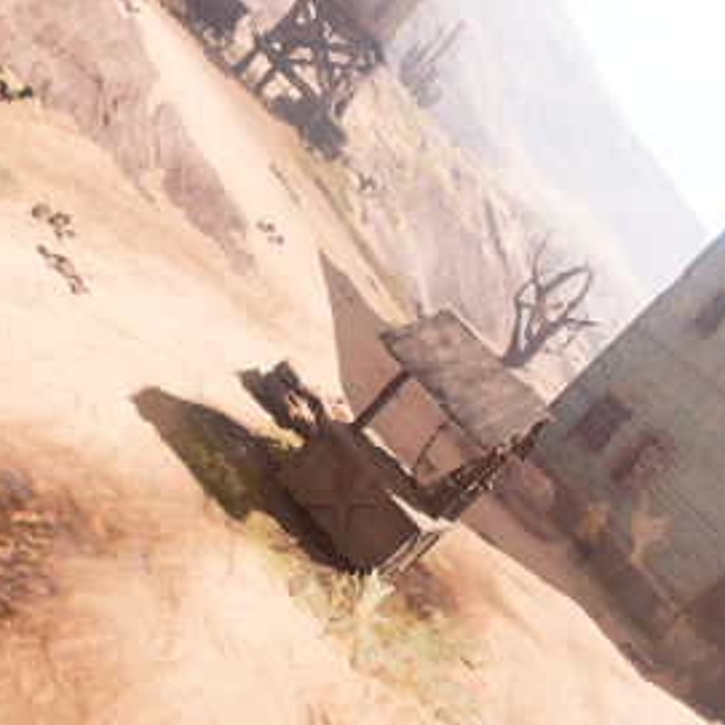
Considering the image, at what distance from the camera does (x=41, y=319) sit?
758cm

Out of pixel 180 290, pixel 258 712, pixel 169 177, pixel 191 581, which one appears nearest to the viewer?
pixel 258 712

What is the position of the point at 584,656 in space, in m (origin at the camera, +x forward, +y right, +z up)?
(12.15, 3.33, -4.41)

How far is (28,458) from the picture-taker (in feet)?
18.2

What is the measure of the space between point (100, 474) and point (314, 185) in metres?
21.5

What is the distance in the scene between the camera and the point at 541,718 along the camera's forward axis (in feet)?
27.4

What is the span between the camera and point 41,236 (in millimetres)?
9441

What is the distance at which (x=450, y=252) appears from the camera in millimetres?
43682

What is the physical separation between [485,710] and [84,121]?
36.8ft

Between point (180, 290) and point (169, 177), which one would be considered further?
point (169, 177)

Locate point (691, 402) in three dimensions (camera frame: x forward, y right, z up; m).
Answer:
(20.77, 7.95, -1.09)

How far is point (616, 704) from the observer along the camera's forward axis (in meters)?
11.1

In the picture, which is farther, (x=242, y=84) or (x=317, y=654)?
(x=242, y=84)

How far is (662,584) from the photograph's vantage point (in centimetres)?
1821

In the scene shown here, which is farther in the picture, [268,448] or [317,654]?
[268,448]

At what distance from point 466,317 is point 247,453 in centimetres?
3536

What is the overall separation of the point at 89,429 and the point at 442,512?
361 centimetres

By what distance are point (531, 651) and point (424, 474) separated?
4797mm

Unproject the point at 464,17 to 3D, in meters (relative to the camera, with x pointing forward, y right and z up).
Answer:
(80.03, 8.71, 28.24)

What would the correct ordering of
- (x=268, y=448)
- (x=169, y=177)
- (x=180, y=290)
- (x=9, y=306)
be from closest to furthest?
(x=9, y=306), (x=268, y=448), (x=180, y=290), (x=169, y=177)

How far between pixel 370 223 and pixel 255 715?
2628 centimetres

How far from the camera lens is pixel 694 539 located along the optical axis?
18.4m

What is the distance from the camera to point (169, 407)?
319 inches
